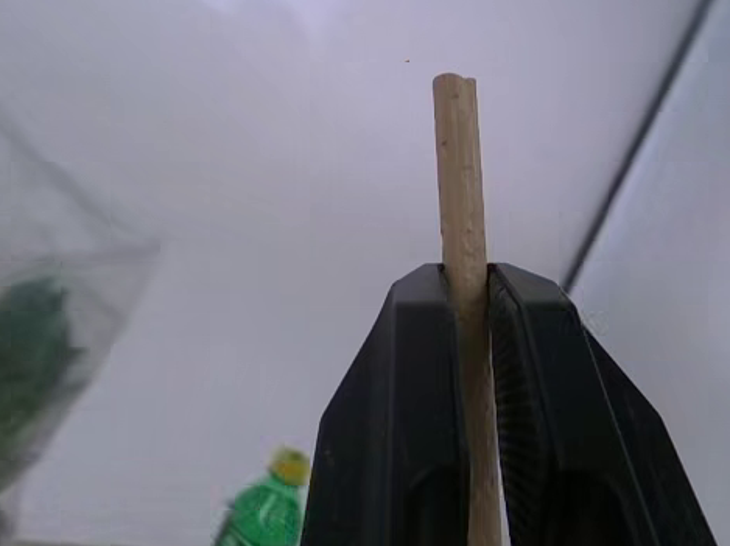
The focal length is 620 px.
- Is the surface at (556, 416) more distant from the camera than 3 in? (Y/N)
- N
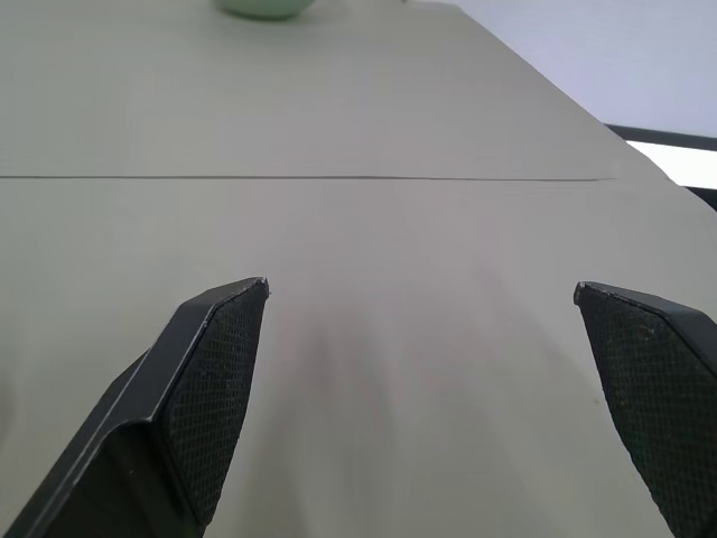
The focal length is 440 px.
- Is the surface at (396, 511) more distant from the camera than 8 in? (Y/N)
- N
